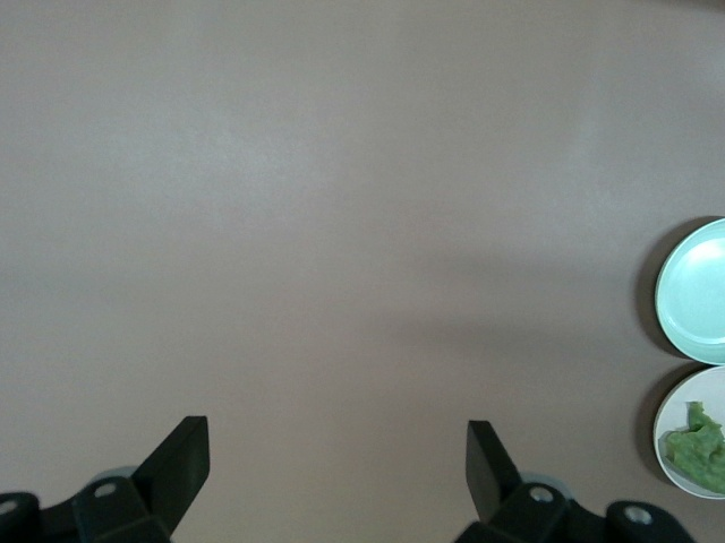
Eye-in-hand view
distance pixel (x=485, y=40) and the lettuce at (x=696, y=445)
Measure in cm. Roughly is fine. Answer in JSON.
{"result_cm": 61}

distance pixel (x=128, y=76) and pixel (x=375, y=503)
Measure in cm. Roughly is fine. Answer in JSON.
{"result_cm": 66}

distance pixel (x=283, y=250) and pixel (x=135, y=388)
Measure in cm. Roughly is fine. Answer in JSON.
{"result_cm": 29}

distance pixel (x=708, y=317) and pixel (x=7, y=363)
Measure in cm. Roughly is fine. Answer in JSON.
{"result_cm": 96}

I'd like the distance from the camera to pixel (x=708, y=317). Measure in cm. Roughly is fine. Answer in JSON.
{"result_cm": 59}

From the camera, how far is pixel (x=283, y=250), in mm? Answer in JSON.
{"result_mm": 577}

